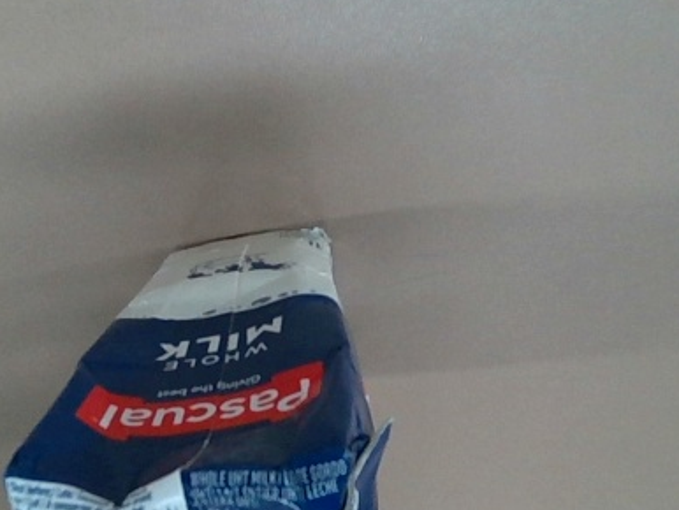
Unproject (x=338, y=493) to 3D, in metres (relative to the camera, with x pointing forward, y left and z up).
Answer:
(0.122, 0.000, -0.044)

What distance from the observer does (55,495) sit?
11.8 cm

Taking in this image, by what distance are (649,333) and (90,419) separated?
27.7 centimetres

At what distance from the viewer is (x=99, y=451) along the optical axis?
13.3cm

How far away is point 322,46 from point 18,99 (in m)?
0.131

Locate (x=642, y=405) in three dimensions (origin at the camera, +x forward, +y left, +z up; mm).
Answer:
(346, -151, -76)

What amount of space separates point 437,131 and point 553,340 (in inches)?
4.58

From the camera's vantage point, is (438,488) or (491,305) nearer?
(491,305)

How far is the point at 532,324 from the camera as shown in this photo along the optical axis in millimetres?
329

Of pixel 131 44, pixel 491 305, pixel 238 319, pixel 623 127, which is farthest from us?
pixel 491 305

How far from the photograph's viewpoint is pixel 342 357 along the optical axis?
169 mm

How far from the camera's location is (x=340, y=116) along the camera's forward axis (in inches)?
11.67

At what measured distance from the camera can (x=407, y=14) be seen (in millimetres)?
286

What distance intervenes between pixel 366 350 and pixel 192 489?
0.214m

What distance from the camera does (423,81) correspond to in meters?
0.294

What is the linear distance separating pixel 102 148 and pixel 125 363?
14.7cm

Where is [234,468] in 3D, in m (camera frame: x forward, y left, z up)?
(0.121, 0.019, -0.039)

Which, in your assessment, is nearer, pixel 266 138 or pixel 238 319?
pixel 238 319

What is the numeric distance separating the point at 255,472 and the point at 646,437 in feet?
0.960

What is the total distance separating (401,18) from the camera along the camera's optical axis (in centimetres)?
28.6

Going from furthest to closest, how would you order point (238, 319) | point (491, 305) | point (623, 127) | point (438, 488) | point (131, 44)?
point (438, 488) → point (491, 305) → point (623, 127) → point (131, 44) → point (238, 319)

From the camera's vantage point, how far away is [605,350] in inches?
13.21

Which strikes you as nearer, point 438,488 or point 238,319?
point 238,319
